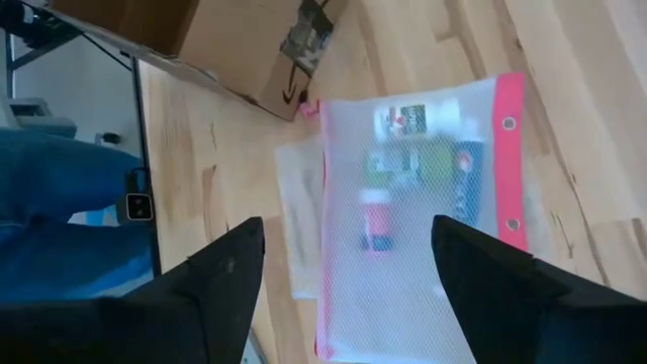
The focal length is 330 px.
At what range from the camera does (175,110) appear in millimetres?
560

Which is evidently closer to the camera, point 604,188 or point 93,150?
point 604,188

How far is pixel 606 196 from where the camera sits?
0.338 meters

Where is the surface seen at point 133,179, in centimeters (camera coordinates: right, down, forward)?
(-31.5, -0.2, 54.3)

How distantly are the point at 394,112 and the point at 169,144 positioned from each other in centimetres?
38.5

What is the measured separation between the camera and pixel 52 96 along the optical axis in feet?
6.461

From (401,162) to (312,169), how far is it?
131 mm

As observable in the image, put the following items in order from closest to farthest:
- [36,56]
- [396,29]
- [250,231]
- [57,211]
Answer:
[250,231] < [396,29] < [57,211] < [36,56]

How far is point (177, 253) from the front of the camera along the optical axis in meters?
0.522

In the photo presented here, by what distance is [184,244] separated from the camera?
1.702 feet

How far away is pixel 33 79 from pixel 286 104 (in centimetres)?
246.4

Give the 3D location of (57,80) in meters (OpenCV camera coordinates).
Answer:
(-1.616, -0.610, 1.968)

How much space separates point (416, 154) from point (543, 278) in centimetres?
32.0

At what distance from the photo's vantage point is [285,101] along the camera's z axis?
44.1 cm

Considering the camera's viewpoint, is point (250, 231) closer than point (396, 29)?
Yes

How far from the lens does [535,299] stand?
0.060m

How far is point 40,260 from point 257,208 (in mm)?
651

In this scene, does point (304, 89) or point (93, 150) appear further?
point (93, 150)

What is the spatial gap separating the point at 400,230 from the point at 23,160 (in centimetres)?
85.7

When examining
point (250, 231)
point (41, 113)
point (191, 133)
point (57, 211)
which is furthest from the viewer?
point (41, 113)

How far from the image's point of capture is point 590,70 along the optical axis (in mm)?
357

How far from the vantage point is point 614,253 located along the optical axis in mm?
330

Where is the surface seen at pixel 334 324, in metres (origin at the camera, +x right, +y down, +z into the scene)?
(0.014, 0.174, 0.396)
